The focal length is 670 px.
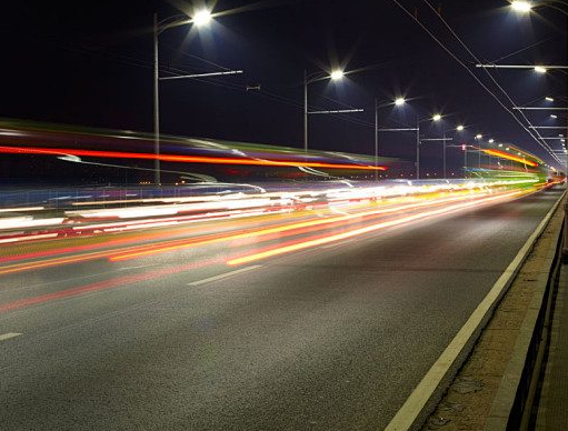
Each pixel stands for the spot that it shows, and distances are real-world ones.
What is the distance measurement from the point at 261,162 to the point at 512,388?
990 inches

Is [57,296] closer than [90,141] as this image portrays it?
Yes

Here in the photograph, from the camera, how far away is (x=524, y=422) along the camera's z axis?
14.1 feet

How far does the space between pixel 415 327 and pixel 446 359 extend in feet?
4.21

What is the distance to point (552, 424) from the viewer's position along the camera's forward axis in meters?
4.23

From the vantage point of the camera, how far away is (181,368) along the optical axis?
546cm

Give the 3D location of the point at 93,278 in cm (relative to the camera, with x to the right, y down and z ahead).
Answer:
(-303, 100, 1055)

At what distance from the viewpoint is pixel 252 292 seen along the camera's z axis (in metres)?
9.20

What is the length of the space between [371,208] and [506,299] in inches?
1093

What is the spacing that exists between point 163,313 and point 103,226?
14.8 metres

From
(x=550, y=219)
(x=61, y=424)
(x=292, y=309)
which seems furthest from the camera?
(x=550, y=219)

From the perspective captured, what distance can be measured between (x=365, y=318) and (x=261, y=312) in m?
1.20

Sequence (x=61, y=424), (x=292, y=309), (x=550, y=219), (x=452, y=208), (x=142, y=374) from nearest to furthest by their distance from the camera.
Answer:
(x=61, y=424)
(x=142, y=374)
(x=292, y=309)
(x=550, y=219)
(x=452, y=208)

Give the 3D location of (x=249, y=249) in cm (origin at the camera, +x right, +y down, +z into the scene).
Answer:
(-78, 76, 1506)

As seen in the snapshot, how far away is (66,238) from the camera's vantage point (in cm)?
1853

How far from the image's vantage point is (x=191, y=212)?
2789cm

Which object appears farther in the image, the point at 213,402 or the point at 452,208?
the point at 452,208

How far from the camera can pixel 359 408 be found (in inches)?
180

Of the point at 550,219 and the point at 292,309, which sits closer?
the point at 292,309

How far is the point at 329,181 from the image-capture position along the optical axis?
4139cm

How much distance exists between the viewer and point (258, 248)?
15250 mm

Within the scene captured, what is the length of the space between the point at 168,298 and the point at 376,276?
3642mm

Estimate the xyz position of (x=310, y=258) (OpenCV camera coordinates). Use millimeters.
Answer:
(519, 838, 13167)
